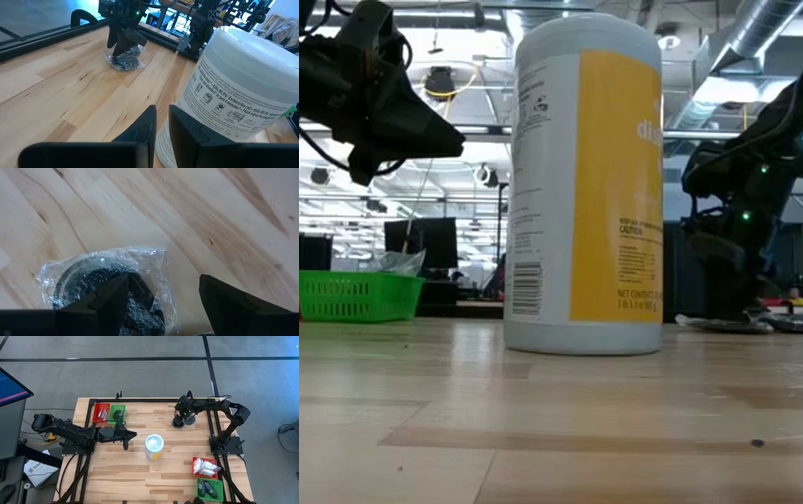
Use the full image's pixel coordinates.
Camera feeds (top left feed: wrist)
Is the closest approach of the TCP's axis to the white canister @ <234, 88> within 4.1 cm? No
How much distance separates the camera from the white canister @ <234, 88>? Approximately 14.0 cm
